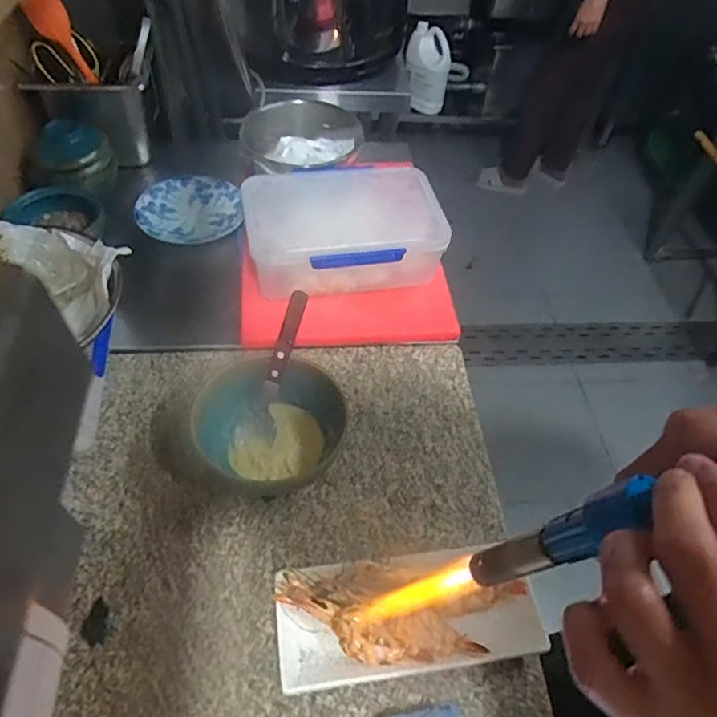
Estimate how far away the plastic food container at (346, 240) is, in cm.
75.9
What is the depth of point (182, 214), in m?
0.829
